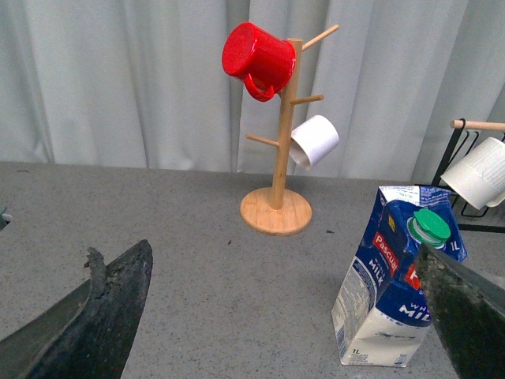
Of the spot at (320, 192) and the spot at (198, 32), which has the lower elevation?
the spot at (320, 192)

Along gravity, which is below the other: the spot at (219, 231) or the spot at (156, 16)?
the spot at (219, 231)

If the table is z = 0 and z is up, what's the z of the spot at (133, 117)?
11.1 cm

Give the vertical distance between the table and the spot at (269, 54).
27.9 cm

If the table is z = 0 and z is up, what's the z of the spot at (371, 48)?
26.4 cm

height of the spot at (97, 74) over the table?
19.3 cm

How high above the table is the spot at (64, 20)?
27.7 cm

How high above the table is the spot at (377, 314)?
10.4 cm

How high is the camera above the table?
35.2 cm

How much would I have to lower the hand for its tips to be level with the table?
28.0 cm

